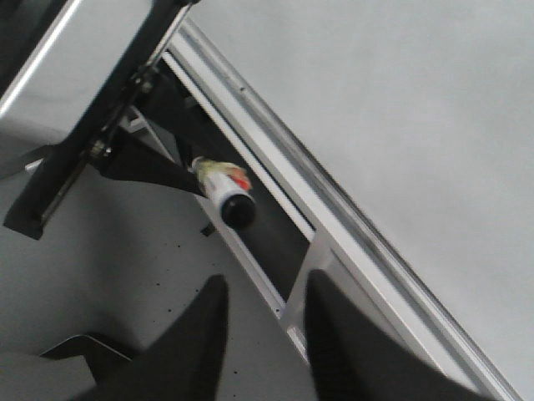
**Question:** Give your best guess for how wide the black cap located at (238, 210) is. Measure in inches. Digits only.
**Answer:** 0.6

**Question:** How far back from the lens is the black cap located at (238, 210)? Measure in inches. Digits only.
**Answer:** 7.0

